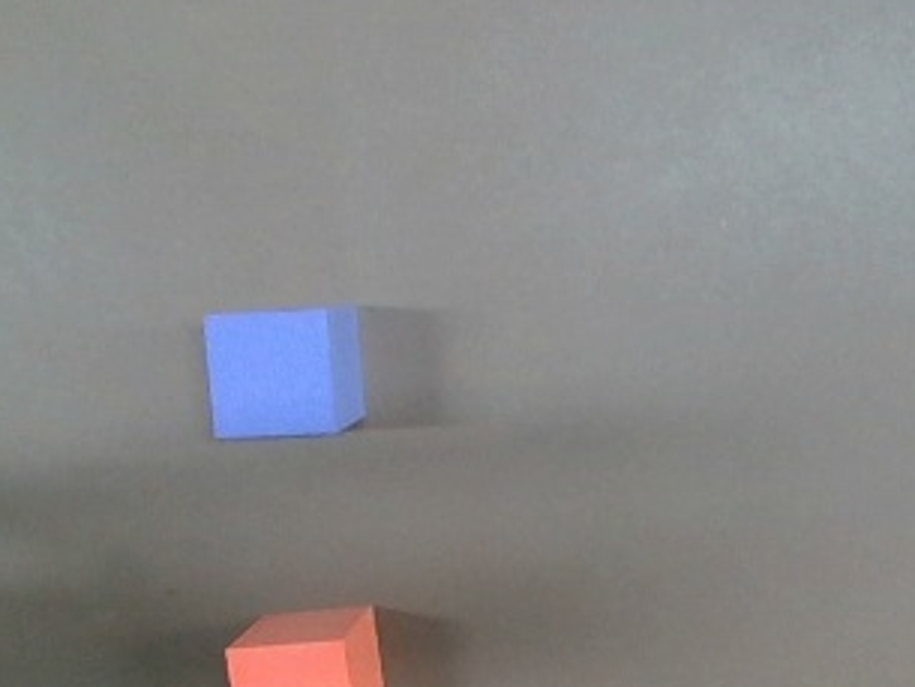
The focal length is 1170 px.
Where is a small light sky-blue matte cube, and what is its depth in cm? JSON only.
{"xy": [286, 367], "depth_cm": 55.1}
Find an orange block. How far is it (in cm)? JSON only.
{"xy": [304, 670], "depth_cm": 58.2}
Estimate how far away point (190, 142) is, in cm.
59.8
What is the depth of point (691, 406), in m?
0.611
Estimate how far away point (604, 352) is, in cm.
60.8
